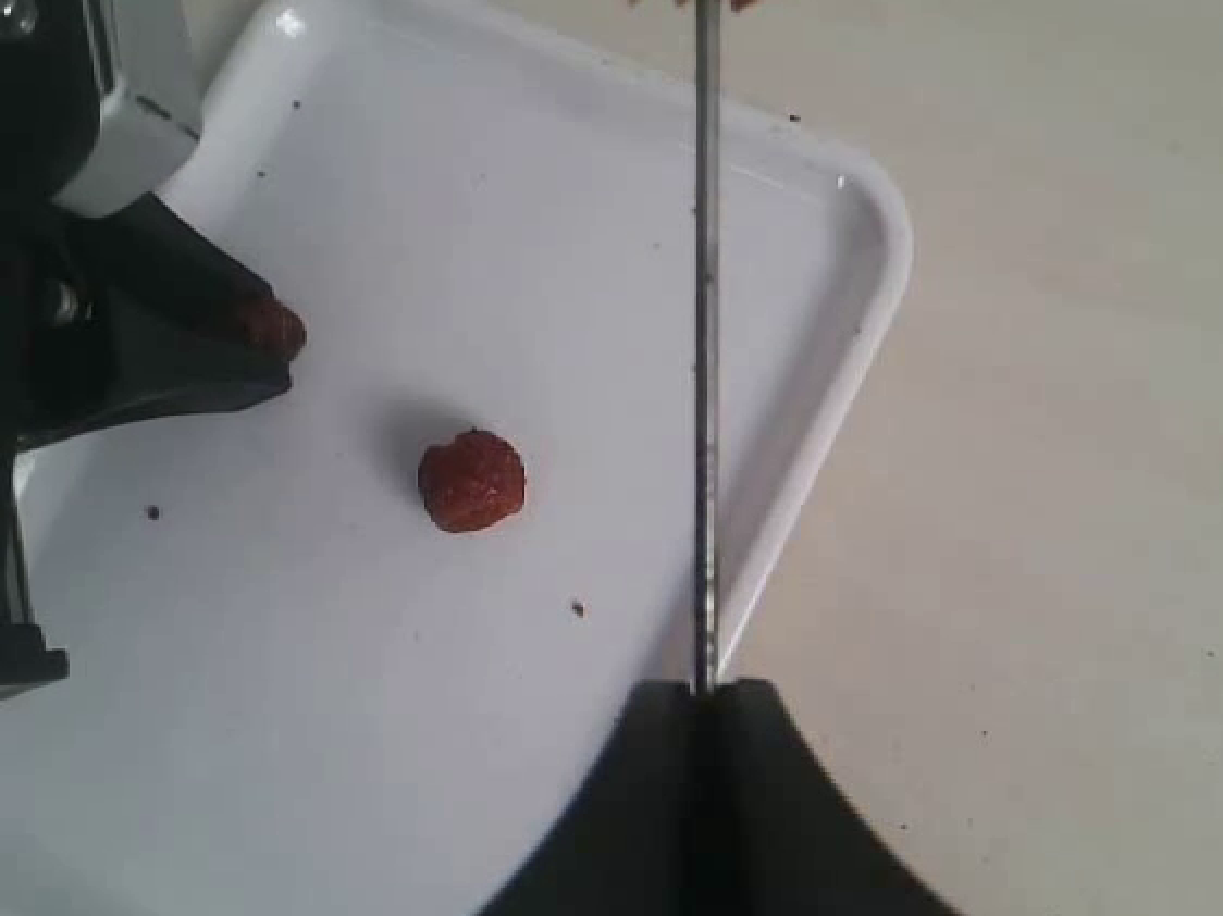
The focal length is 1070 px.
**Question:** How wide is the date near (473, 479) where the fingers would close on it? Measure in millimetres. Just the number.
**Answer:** 24

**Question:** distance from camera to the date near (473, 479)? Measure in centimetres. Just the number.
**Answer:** 24.9

